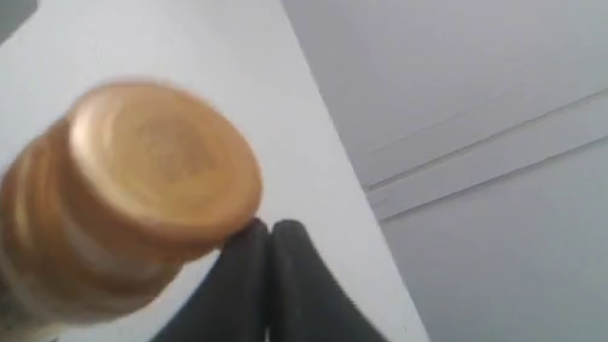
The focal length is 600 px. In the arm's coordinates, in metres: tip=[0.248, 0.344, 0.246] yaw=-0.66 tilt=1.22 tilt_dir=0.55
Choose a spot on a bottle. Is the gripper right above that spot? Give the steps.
Bottle: at (120, 174)
Spot straight below the gripper: below the image
Error right in the image ~ -0.036 m
Error up in the image ~ 0.004 m
Image right, in the arm's axes = (cos(yaw), sin(yaw)) = (cos(-0.66), sin(-0.66)) = (0.790, -0.613)
Image up, in the arm's axes = (-sin(yaw), cos(yaw)) = (0.613, 0.790)
Move = error right * image right + error up * image up = -0.036 * (0.790, -0.613) + 0.004 * (0.613, 0.790) = (-0.026, 0.025) m
Goal = tip + move = (0.248, 0.344) + (-0.026, 0.025) = (0.222, 0.369) m
Distance to move = sqrt((-0.026)**2 + 0.025**2) = 0.036 m
Lined up (within 0.02 m)? 0.036 >= 0.02, so no
